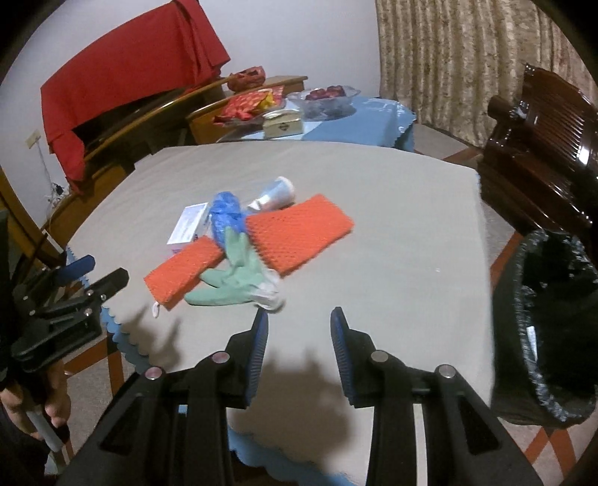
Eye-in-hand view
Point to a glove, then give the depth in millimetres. (x=232, y=280), 305mm
